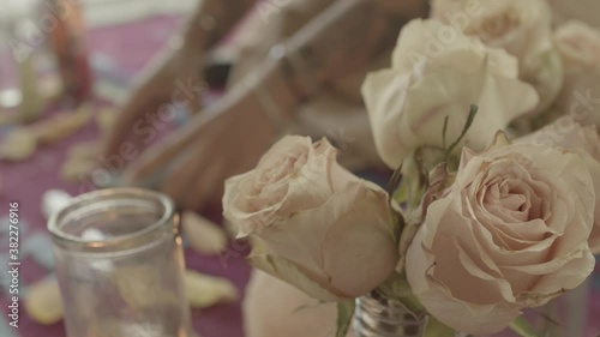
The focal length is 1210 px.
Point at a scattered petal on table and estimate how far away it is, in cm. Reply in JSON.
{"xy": [61, 125], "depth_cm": 111.4}
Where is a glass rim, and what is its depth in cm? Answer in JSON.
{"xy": [102, 197], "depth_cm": 62.4}
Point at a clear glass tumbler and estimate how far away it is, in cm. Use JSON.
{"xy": [121, 265], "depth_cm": 59.3}
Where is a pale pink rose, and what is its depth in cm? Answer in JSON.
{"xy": [504, 238], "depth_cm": 47.3}
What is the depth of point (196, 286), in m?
0.803
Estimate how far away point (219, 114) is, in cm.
89.9
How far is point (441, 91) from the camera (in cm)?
51.6
